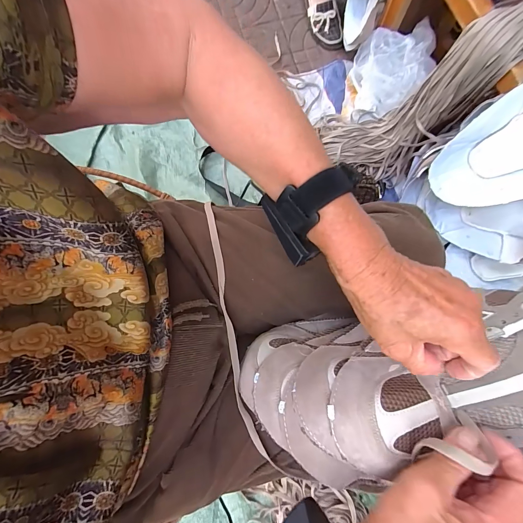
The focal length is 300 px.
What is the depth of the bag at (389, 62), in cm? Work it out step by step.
Edges: (428, 17), (342, 112)
Physical span ≈ 31.7 cm
Span in pixels = sqrt((428 - 342)^2 + (112 - 17)^2) = 128 px
Distance = focal length * physical span / span in pixels = 300 * 31.7 / 128 = 74.3 cm
